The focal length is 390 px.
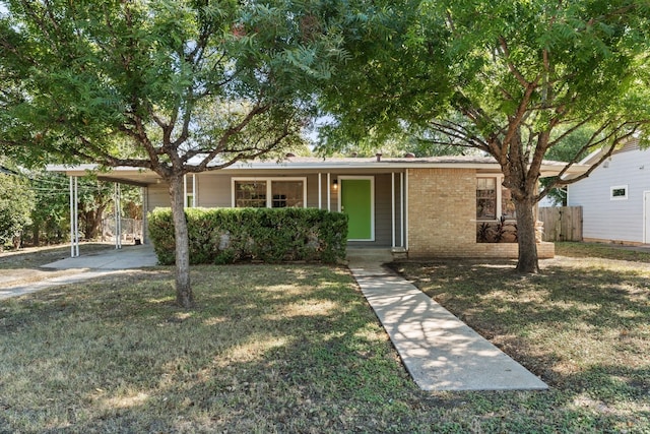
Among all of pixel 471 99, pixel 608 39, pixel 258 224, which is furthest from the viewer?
pixel 258 224

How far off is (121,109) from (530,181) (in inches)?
291

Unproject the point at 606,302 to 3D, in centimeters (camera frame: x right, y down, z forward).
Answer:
(409, 124, 570)

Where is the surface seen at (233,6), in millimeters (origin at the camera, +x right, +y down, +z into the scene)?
(-926, -2118, 3959)

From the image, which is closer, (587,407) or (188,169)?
(587,407)

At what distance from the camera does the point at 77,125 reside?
4.43m

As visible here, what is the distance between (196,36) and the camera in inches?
183

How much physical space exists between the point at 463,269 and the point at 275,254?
4.40 metres

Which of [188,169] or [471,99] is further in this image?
[471,99]

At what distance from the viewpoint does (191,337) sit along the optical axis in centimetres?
409

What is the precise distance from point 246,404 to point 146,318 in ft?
8.77

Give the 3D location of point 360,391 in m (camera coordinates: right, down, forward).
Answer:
(0.26, 1.30, 2.93)

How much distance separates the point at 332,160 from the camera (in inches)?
477

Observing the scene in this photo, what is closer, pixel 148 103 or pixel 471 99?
pixel 148 103

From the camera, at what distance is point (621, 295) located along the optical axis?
6.16m

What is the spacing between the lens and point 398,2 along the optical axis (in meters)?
4.70

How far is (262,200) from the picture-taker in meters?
12.7

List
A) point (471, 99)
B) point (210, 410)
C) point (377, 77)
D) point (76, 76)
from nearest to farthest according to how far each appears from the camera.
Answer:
1. point (210, 410)
2. point (76, 76)
3. point (377, 77)
4. point (471, 99)

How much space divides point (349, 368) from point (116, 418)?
1.76 m

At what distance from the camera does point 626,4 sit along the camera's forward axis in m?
4.22

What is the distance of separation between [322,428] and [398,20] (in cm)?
428

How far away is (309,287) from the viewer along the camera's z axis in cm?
689

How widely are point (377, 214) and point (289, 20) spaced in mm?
9122
